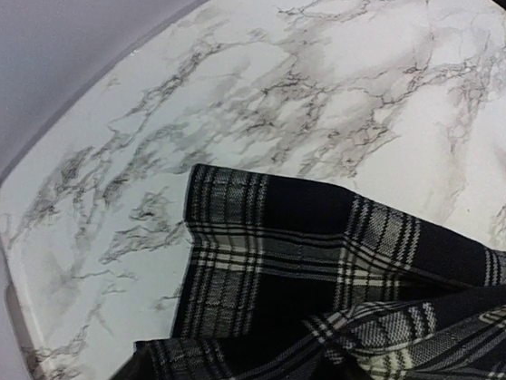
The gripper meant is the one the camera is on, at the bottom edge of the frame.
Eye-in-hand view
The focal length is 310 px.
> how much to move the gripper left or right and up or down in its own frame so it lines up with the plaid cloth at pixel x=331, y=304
5.2 cm to the right and 2.8 cm down
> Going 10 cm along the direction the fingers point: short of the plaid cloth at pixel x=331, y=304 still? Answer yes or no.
no
